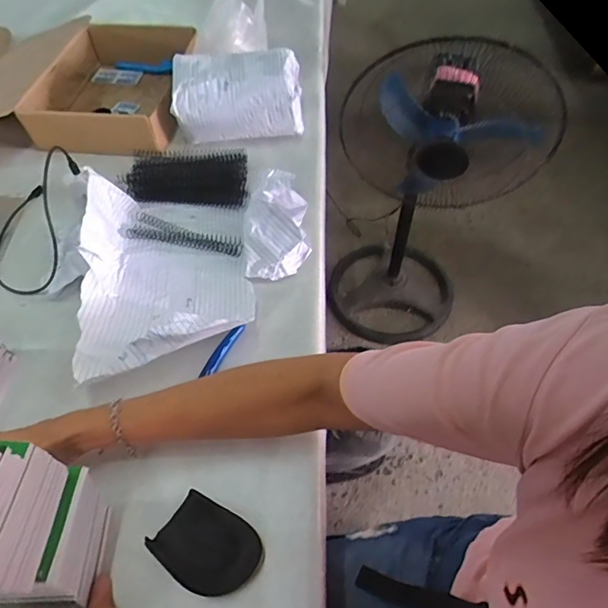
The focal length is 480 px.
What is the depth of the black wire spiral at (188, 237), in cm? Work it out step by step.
Edges: (127, 227), (242, 247)
True size ≈ 15.8 cm
Apparent size = sqrt((242 - 127)^2 + (247 - 227)^2) = 117 px
Distance from the camera = focal length * true size / apparent size = 480 * 15.8 / 117 = 64.8 cm
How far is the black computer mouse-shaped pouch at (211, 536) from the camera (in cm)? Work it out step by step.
Edges: (173, 513), (247, 583)
True size ≈ 8.8 cm
Apparent size = sqrt((247 - 173)^2 + (583 - 513)^2) = 102 px
Distance from the camera = focal length * true size / apparent size = 480 * 8.8 / 102 = 41.4 cm
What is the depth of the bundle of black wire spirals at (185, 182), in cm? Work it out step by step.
Edges: (124, 178), (246, 178)
True size ≈ 18.0 cm
Apparent size = 246 - 124 = 122 px
Distance from the camera = focal length * true size / apparent size = 480 * 18.0 / 122 = 70.8 cm
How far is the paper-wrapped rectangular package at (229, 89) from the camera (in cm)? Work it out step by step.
Edges: (172, 95), (301, 95)
True size ≈ 20.3 cm
Apparent size = 301 - 172 = 129 px
Distance from the camera = focal length * true size / apparent size = 480 * 20.3 / 129 = 75.5 cm
